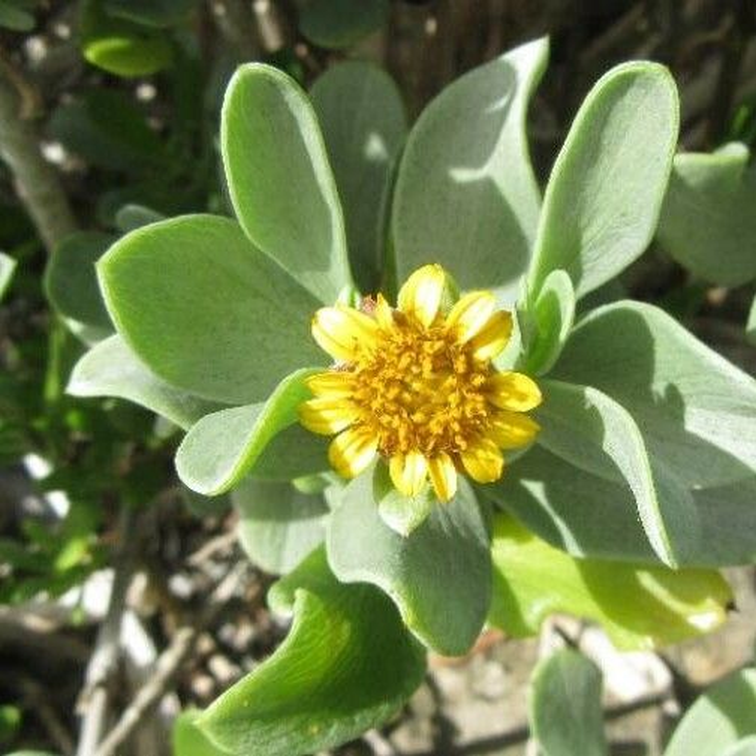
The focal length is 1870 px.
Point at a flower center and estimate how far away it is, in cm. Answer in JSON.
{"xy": [421, 389], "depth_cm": 18.7}
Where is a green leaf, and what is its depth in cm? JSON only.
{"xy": [473, 177], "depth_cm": 20.8}
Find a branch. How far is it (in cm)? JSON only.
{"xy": [169, 663], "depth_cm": 27.3}
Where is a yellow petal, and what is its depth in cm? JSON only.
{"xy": [343, 331], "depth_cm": 18.9}
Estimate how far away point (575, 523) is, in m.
0.21
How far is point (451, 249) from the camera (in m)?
0.21
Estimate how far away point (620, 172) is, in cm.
18.9
